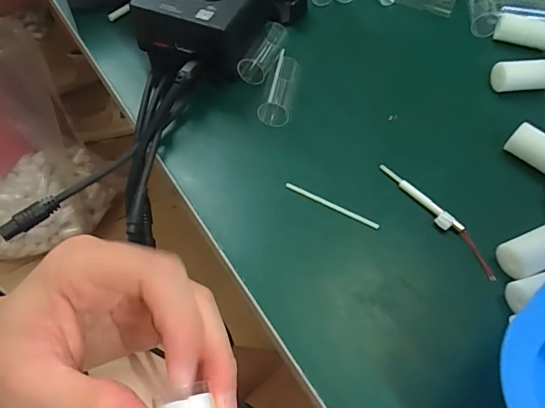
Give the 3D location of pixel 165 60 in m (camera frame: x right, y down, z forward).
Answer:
(-0.076, -0.101, 0.295)

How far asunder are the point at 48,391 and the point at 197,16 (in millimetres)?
227

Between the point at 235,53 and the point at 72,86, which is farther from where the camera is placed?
the point at 72,86

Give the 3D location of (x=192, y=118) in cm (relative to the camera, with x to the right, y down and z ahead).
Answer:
(-5.5, -5.9, 29.0)

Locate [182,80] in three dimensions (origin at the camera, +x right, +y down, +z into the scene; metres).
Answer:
(-0.059, -0.080, 0.270)

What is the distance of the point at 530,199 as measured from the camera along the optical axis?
0.268 metres

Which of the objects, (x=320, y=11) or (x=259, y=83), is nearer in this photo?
(x=259, y=83)

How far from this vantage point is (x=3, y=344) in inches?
5.89

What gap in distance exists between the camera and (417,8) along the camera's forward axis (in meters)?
0.366

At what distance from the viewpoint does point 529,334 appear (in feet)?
0.507

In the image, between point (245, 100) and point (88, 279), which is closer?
point (88, 279)

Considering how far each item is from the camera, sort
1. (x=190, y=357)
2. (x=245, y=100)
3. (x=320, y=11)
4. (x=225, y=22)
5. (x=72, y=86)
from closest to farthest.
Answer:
(x=190, y=357) → (x=225, y=22) → (x=245, y=100) → (x=320, y=11) → (x=72, y=86)

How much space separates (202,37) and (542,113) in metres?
0.254

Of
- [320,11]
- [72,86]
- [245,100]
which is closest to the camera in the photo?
[245,100]

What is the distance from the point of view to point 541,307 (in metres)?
0.159

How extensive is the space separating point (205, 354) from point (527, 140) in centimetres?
23.5

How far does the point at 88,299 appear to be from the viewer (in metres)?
0.158

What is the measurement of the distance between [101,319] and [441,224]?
0.607 feet

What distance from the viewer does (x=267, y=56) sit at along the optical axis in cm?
31.4

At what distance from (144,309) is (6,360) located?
1.98 inches

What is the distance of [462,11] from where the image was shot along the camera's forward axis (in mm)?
358

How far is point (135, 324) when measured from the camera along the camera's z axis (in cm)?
18.1

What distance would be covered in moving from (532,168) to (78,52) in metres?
1.245
